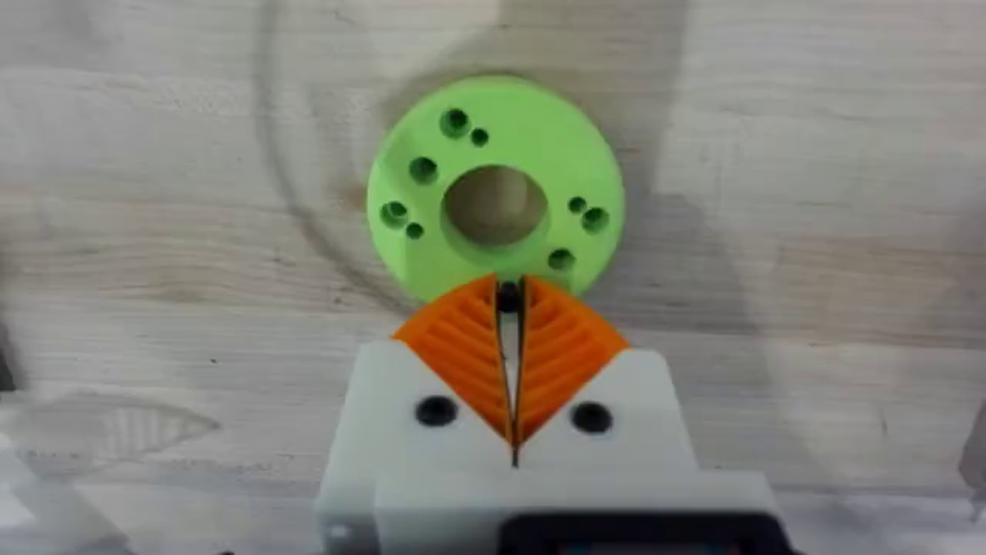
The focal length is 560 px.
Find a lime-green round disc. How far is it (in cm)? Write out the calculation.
Pixel: (495, 122)
Edge pixels: (369, 191), (621, 181)
Span in pixels = sqrt((621 - 369)^2 + (191 - 181)^2) = 252 px
Real span: about 9.1 cm
Distance = focal length * real span / span in pixels = 560 * 9.1 / 252 = 20.2 cm
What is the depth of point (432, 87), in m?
0.195
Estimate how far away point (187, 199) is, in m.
0.214
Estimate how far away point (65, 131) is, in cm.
20.3
